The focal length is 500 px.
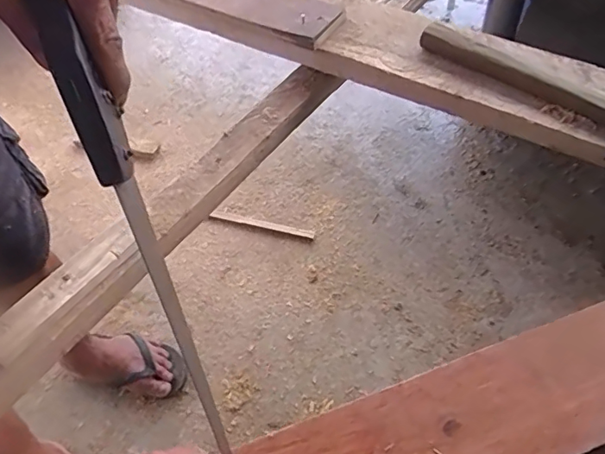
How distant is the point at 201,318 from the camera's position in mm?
1083

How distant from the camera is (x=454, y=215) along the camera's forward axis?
1232 millimetres

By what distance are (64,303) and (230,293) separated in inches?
23.17

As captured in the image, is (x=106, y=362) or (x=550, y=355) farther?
(x=106, y=362)

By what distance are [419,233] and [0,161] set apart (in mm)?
885

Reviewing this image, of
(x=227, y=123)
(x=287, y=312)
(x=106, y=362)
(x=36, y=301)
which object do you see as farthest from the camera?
(x=227, y=123)

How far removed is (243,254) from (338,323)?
11.33 inches

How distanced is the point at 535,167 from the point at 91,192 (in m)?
1.17

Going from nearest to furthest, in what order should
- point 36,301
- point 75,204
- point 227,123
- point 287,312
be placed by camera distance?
point 36,301, point 287,312, point 75,204, point 227,123

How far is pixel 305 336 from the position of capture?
1.05 metres

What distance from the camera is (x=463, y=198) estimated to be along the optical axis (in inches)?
49.59

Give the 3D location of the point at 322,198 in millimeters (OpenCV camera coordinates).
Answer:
(51, -74, 1285)

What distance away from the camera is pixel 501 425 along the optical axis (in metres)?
0.40

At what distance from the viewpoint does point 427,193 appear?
50.52 inches

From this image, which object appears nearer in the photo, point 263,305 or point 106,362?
point 106,362

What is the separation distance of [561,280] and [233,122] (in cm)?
98.3

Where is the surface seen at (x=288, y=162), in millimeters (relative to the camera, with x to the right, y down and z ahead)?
(-37, -177, 1390)

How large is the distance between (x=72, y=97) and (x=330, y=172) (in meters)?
1.09

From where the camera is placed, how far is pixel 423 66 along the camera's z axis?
2.316 ft

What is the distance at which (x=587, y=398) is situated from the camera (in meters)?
0.40

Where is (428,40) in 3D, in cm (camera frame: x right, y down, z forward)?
(17.9, -26.5, 70.9)

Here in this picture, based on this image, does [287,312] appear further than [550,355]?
Yes

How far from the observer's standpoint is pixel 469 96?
666mm
